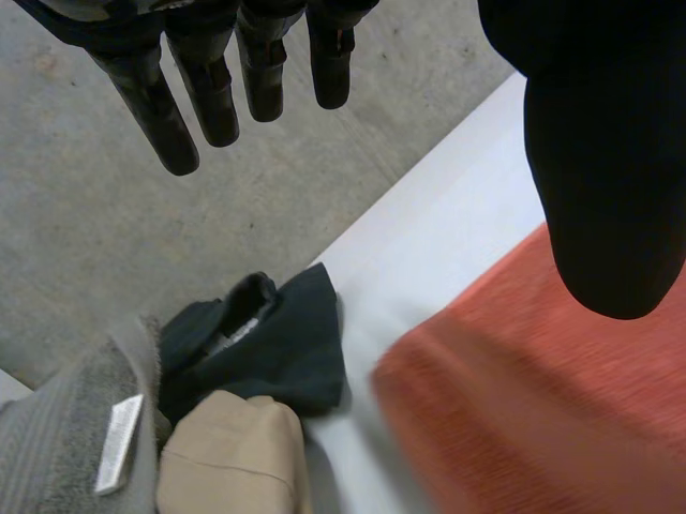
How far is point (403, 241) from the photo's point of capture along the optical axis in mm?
445

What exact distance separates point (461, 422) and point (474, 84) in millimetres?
587

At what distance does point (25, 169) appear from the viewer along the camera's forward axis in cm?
51.4

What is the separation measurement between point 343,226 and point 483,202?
0.29m

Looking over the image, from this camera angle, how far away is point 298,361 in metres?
0.34

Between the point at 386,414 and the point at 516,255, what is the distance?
5.41 inches

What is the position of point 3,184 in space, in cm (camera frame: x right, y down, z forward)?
(-41.6, -9.3, 51.0)

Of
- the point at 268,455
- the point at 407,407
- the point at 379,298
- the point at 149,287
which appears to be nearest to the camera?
the point at 268,455

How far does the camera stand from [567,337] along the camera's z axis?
0.21 m

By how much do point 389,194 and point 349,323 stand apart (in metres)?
0.30

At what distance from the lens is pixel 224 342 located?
1.149ft

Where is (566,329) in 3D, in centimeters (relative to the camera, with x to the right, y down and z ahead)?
(11.6, 3.6, 21.9)

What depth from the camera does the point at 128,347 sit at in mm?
259

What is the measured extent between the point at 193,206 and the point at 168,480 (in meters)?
0.44

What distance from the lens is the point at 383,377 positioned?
28.2 cm

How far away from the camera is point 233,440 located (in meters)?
0.18

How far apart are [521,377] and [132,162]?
0.53 meters

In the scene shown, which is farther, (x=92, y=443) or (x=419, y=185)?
(x=419, y=185)

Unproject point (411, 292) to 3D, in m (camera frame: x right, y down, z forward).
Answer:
(0.055, 0.027, 0.348)

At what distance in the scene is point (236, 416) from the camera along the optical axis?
0.20 metres

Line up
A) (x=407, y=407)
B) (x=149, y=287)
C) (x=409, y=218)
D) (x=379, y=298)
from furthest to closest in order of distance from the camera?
(x=149, y=287) → (x=409, y=218) → (x=379, y=298) → (x=407, y=407)

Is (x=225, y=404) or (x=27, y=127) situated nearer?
(x=225, y=404)

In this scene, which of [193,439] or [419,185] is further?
[419,185]
